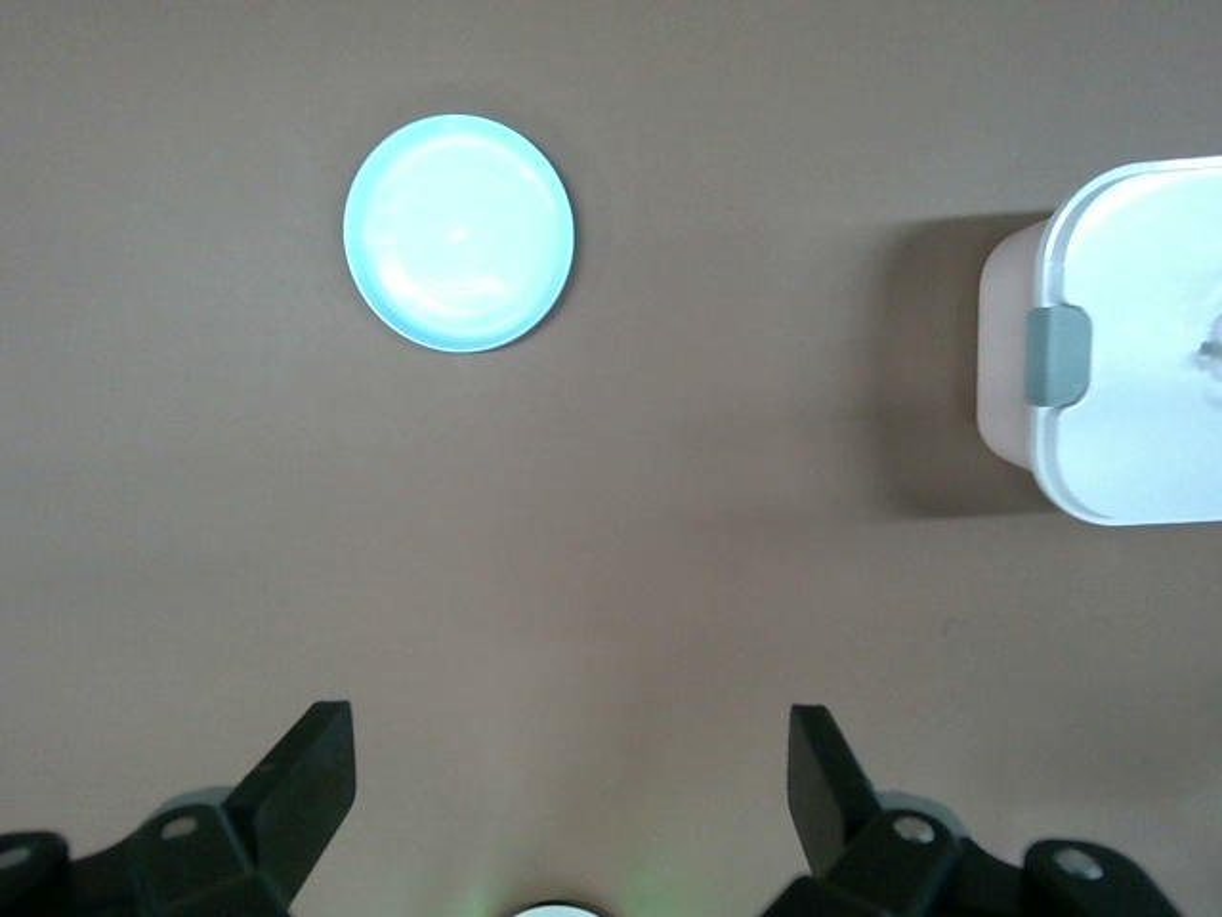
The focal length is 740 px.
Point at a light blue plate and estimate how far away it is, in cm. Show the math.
Position in the image: (461, 211)
Opposite edges: (459, 115), (459, 350)
Size in pixels = 350 - 115 = 235 px
Physical size ≈ 18.5 cm
Depth = focal length · physical size / size in pixels = 740 · 18.5 / 235 = 58.3 cm
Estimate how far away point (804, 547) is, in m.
0.66
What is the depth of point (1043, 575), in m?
0.67
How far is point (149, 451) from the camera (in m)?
0.64
